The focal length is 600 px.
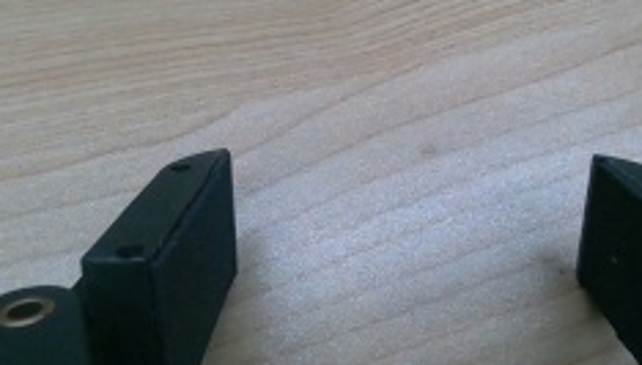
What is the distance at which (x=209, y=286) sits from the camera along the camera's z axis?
3.30 inches

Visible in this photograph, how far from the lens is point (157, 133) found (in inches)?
4.92

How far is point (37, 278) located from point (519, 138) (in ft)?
0.321

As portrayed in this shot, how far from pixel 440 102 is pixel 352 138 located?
2.1 cm

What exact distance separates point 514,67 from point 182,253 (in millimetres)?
90

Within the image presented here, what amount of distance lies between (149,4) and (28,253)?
0.209 ft

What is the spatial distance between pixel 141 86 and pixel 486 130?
0.246 feet

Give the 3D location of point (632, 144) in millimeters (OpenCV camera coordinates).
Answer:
(66, -8, 121)

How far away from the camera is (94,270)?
6.6 centimetres

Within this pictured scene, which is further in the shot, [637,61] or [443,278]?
[637,61]

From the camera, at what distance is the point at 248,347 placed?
0.104 metres

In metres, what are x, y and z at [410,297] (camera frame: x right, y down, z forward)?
(0.016, 0.021, 0.107)

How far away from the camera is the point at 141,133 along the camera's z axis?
0.125 m

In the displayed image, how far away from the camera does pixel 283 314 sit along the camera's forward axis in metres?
0.107

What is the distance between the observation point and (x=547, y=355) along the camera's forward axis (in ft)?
0.335

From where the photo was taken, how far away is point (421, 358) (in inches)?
4.04

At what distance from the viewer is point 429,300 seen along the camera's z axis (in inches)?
4.22

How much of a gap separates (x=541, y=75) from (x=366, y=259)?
59 millimetres

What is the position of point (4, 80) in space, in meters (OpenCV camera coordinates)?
(-0.069, -0.022, 0.132)

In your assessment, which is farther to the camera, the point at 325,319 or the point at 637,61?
the point at 637,61

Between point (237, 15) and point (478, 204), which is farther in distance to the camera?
point (237, 15)
